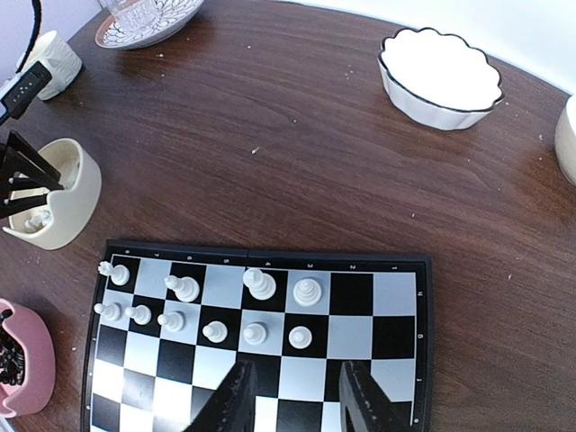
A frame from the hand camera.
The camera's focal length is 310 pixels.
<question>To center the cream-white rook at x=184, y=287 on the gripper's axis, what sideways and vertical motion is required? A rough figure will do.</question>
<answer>Move 8cm left and 5cm down.</answer>
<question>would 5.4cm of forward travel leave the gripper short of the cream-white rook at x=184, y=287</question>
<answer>Yes</answer>
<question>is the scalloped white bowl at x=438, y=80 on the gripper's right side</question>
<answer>Yes</answer>
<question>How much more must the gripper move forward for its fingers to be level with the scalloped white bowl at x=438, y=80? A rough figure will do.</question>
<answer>Estimated 28cm.</answer>
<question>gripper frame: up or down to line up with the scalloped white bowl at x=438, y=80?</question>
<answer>Move the gripper up.</answer>
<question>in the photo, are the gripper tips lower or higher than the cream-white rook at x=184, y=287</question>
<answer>The gripper tips are lower in the photo.</answer>
